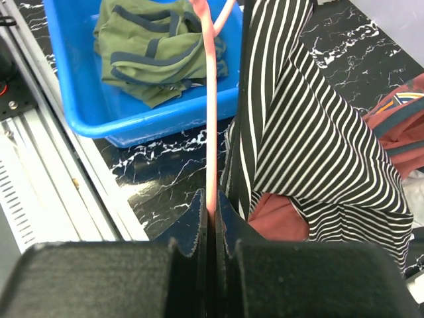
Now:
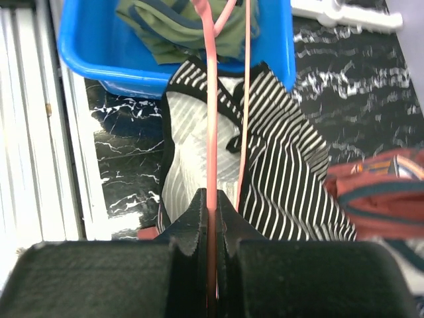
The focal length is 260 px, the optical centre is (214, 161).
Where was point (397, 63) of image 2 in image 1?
[359, 20]
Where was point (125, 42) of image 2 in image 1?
[118, 102]
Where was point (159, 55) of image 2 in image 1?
[150, 100]
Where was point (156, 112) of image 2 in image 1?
[165, 148]
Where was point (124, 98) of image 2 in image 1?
[135, 147]
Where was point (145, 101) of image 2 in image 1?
[153, 143]
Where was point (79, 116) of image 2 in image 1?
[102, 178]
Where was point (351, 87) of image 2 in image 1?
[328, 57]
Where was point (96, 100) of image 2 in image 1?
[112, 159]
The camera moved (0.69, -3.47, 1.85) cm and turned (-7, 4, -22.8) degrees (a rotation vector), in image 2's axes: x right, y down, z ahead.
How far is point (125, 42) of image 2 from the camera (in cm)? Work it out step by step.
Same point in image 1: (118, 102)
Lens distortion: small
With the camera's turn undone = (118, 102) rotated by (7, -4, 22.8) degrees = (132, 27)
Disparity in y = 27 − 42 = -15 px
Pixels from centre = 27 − 161 = -134 px
Depth = (focal length × move down − pixels from centre × move ahead) ÷ disparity = (260 × (-3.47) − (-134) × 1.85) ÷ (-15) = (-902.2 − (-247.9)) ÷ (-15) = -654.3 ÷ (-15) = 43.6 cm
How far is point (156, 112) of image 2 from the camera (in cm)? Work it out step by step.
Same point in image 1: (165, 148)
Lens distortion: small
With the camera's turn undone = (165, 148) rotated by (7, -4, 22.8) degrees = (161, 94)
Disparity in y = 94 − 112 = -18 px
Pixels from centre = 94 − 161 = -67 px
Depth = (focal length × move down − pixels from centre × move ahead) ÷ disparity = (260 × (-3.47) − (-67) × 1.85) ÷ (-18) = (-902.2 − (-123.95)) ÷ (-18) = -778.25 ÷ (-18) = 43.2 cm
